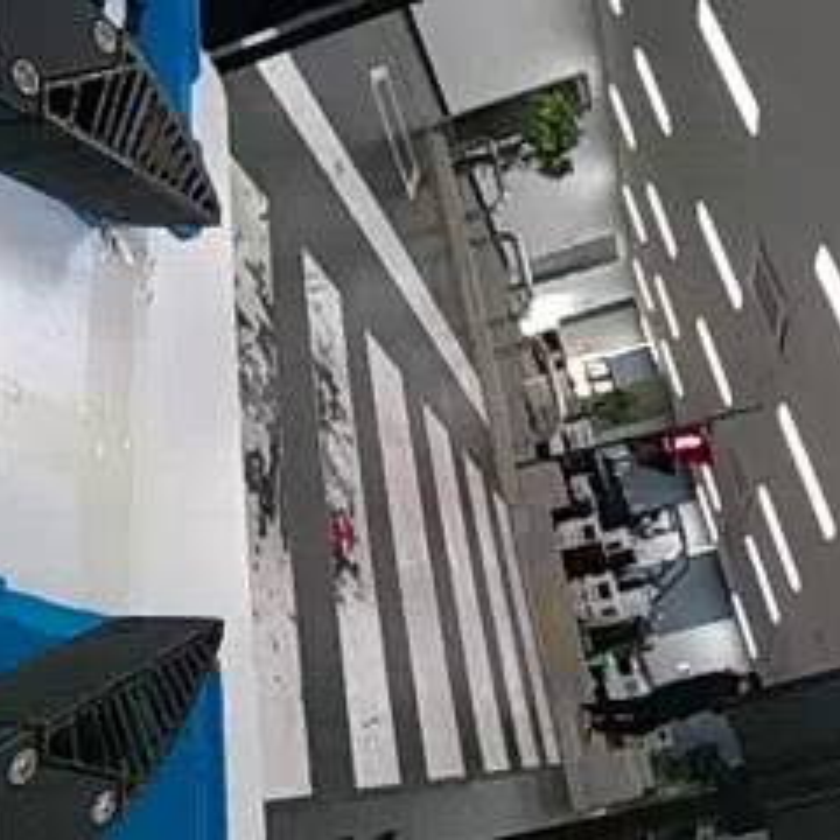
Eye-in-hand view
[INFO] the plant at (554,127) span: 0.97 meters
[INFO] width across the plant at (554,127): 0.63 meters
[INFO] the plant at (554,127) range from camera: 8.52 meters
